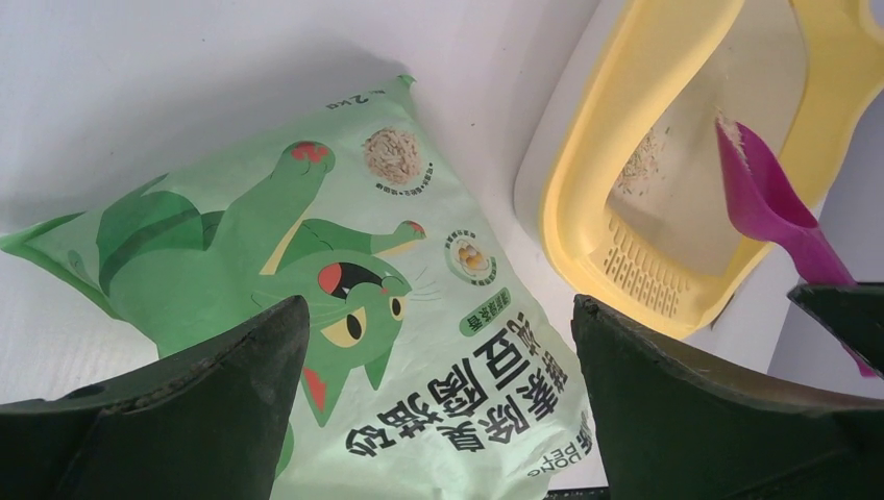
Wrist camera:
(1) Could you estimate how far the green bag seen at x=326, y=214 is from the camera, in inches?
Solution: Roughly 9.5 in from the viewpoint.
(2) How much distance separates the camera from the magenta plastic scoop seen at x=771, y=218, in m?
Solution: Depth: 0.346 m.
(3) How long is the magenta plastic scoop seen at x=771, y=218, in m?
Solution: Best guess, 0.140 m.
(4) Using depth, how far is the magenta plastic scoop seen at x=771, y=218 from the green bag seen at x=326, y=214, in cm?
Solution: ~33.6 cm
